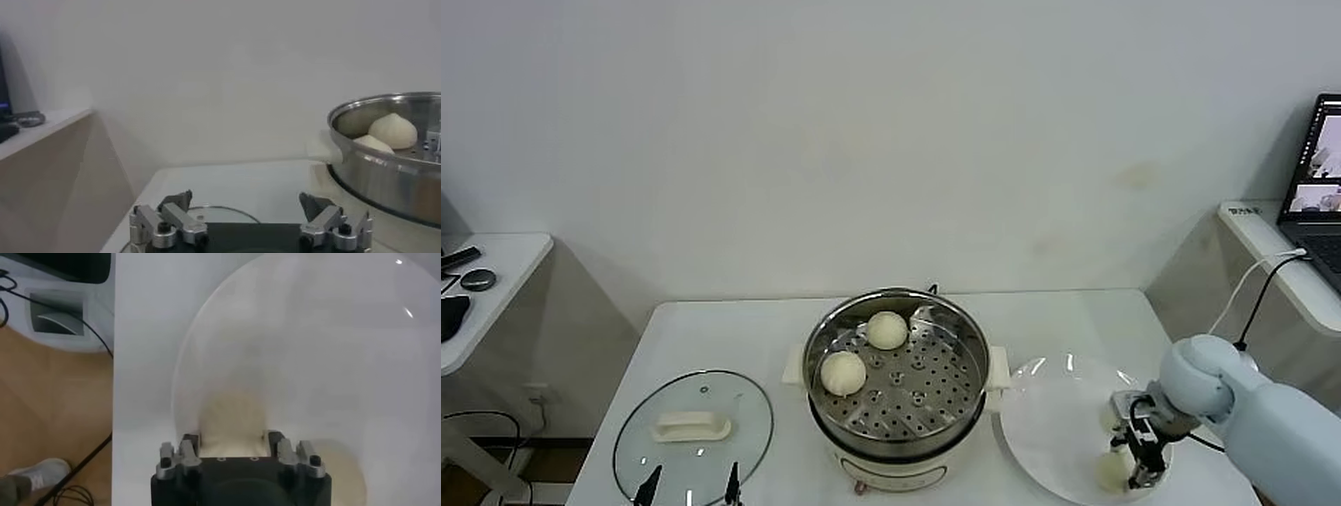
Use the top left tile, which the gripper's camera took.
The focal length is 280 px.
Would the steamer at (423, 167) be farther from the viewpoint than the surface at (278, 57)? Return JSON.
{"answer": false}
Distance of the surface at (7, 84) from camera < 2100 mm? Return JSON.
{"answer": true}
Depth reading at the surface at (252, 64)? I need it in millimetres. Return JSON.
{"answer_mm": 711}
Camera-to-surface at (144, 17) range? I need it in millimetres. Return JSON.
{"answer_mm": 713}
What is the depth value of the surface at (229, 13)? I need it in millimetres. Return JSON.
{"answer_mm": 679}
